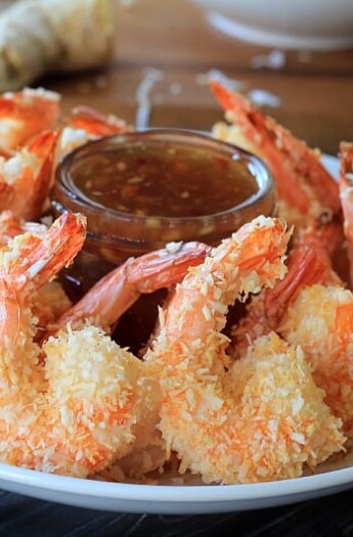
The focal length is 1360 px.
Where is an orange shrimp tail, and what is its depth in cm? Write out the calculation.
Position in the image: (281, 154)
Endpoints: (213, 81), (336, 212)
Size in pixels = √((336 - 213)² + (212 - 81)²) = 180 px
Actual size ≈ 5.9 cm
Distance = focal length · actual size / size in pixels = 1360 · 5.9 / 180 = 44.6 cm
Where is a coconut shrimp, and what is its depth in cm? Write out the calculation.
Position in the image: (251, 389)
Endpoints: (216, 250), (255, 481)
Size in pixels = √((255 - 216)² + (481 - 250)²) = 234 px
Actual size ≈ 6.1 cm
Distance = focal length · actual size / size in pixels = 1360 · 6.1 / 234 = 35.5 cm
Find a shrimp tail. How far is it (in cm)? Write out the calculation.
Position in the image: (134, 283)
Endpoints: (50, 332), (204, 244)
Size in pixels = √((204 - 50)² + (332 - 244)²) = 177 px
Actual size ≈ 4.8 cm
Distance = focal length · actual size / size in pixels = 1360 · 4.8 / 177 = 36.9 cm
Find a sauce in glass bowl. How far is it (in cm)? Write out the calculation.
Position in the image: (155, 203)
Endpoints: (67, 272), (257, 158)
Size in pixels = √((257 - 67)² + (272 - 158)²) = 222 px
Actual size ≈ 6.8 cm
Distance = focal length · actual size / size in pixels = 1360 · 6.8 / 222 = 41.7 cm
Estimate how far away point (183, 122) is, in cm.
60.0
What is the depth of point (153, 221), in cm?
39.3
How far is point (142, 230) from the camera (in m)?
0.393
